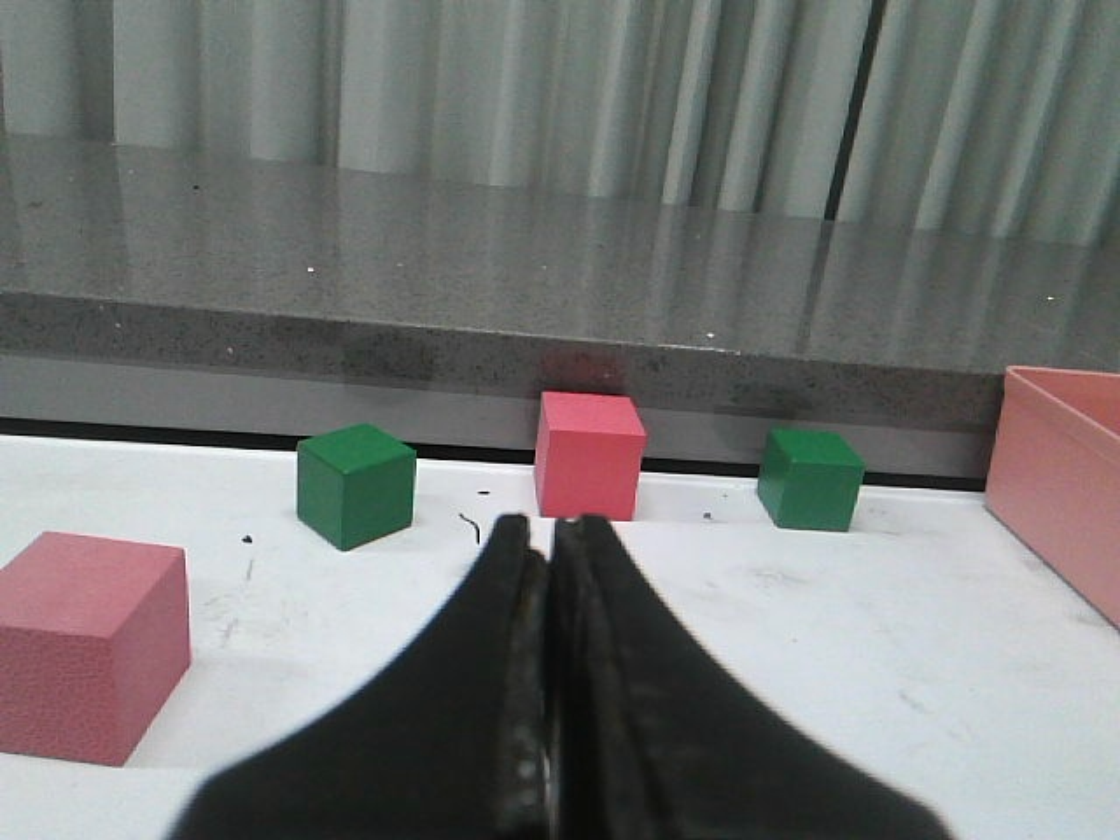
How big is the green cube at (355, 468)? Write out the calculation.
Physical span ≈ 6.9 cm
Edge pixels: (354, 547), (357, 426)
Span in pixels = √((357 - 354)² + (547 - 426)²) = 121 px
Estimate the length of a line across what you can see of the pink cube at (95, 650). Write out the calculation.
Physical span ≈ 8.5 cm
Edge pixels: (95, 538), (95, 762)
Span in pixels = 762 - 538 = 224 px
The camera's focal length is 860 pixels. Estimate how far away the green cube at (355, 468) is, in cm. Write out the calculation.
Distance = focal length · physical span / span in pixels = 860 · 6.9 / 121 = 49.0 cm
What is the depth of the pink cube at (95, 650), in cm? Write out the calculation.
Distance = focal length · physical span / span in pixels = 860 · 8.5 / 224 = 32.6 cm
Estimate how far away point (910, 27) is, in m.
1.13
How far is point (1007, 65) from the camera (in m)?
1.16
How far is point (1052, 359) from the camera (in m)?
0.65
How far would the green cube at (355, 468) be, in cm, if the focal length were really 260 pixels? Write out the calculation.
Distance = focal length · physical span / span in pixels = 260 · 6.9 / 121 = 14.8 cm
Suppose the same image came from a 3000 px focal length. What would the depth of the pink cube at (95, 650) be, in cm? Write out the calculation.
Distance = focal length · physical span / span in pixels = 3000 · 8.5 / 224 = 113.8 cm
